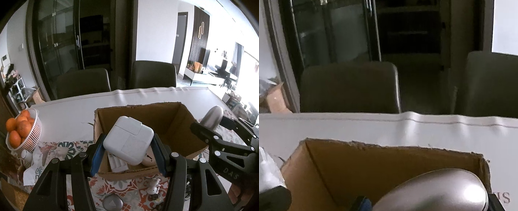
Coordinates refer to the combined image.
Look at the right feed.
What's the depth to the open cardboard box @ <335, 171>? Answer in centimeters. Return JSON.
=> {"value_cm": 29.9}
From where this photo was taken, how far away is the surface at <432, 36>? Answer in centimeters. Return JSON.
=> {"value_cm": 155.4}
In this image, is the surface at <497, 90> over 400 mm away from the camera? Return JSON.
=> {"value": true}
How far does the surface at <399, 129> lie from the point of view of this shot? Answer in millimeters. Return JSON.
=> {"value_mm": 541}
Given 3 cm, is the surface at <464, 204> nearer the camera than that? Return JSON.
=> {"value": false}
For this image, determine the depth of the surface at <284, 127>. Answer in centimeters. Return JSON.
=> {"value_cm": 63.5}
